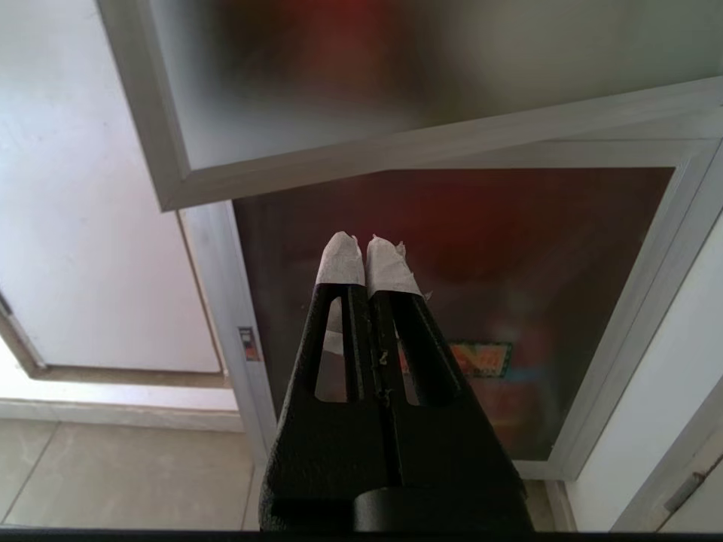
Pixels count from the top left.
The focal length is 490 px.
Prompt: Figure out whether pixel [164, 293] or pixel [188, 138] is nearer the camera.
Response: Pixel [188, 138] is closest.

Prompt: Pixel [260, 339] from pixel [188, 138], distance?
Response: Around 50.1 centimeters.

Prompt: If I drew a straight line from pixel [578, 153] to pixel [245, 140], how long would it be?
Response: Roughly 40.9 centimeters.

